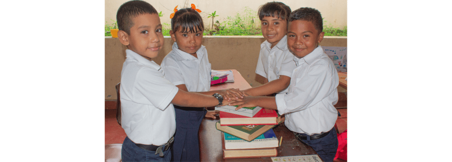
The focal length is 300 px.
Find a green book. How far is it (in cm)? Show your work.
Location: (246, 130)
Endpoints: (216, 129), (280, 122)
Size in the image = sqrt((280 - 216)^2 + (129 - 122)^2) = 64 px
Physical size: about 26.7 cm
Depth = focal length * physical size / size in the image = 300 * 26.7 / 64 = 125.2 cm
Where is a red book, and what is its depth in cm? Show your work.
Location: (249, 121)
Endpoints: (220, 120), (278, 117)
Size in the image = sqrt((278 - 220)^2 + (120 - 117)^2) = 58 px
Physical size: about 25.1 cm
Depth = focal length * physical size / size in the image = 300 * 25.1 / 58 = 129.8 cm
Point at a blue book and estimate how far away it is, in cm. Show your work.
Location: (253, 144)
Endpoints: (224, 143), (277, 140)
Size in the image = sqrt((277 - 224)^2 + (143 - 140)^2) = 53 px
Physical size: about 21.3 cm
Depth = focal length * physical size / size in the image = 300 * 21.3 / 53 = 120.6 cm
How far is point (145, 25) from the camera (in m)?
1.231
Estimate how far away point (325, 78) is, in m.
1.380
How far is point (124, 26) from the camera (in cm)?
126.4
